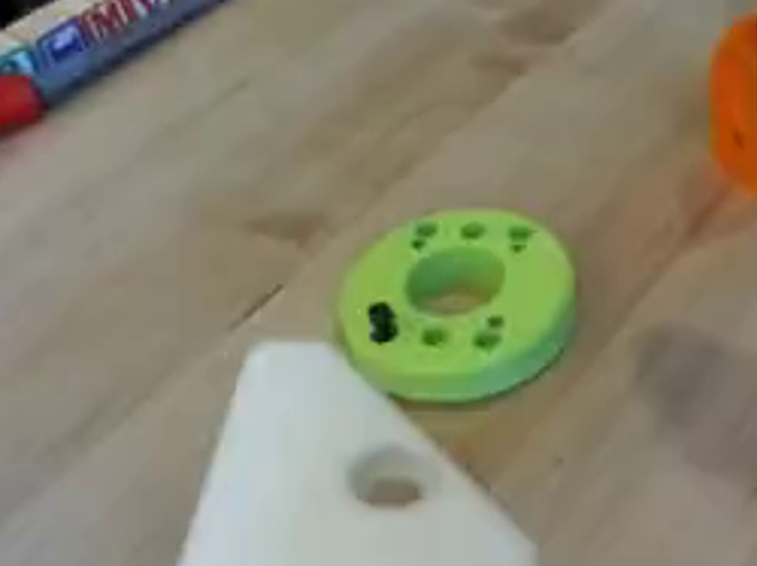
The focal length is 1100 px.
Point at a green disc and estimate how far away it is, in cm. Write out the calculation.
Position in the image: (455, 295)
Edge pixels: (337, 305), (570, 305)
Span in pixels = 570 - 337 = 233 px
Physical span ≈ 8.7 cm
Distance = focal length * physical span / span in pixels = 1100 * 8.7 / 233 = 41.1 cm
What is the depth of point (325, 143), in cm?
53.0
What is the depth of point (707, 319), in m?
0.405
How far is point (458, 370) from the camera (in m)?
0.376
